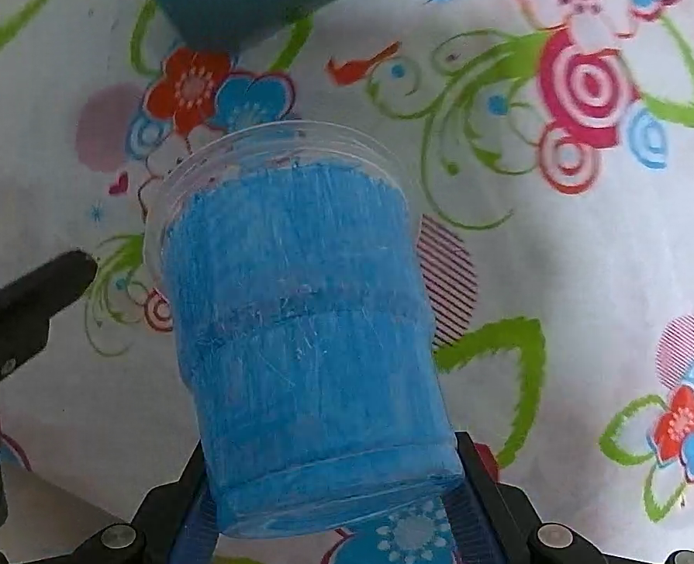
Depth comparison between the spot at (x=178, y=315) and the spot at (x=518, y=157): which is farther?
the spot at (x=518, y=157)
Estimate the real-world distance between the spot at (x=222, y=276) and the spot at (x=374, y=230). No need to be exact. Write numbers in words.
three centimetres
Does the camera see the spot at (x=374, y=230) from a shorter distance than the spot at (x=118, y=438)? True or false?
true
Let me know the depth of the spot at (x=480, y=300). No need to be exact. Write numbers in words.
eighteen centimetres
Find the distance between the spot at (x=222, y=276) and the camera. No need to be exact. Write numbers in words.
nine centimetres
distance camera the spot at (x=253, y=506)
No need to be exact. Write numbers in words.
eight centimetres
How far from the spot at (x=480, y=300) is the spot at (x=253, y=506)? No need to be exact. Write numbers in words.
thirteen centimetres
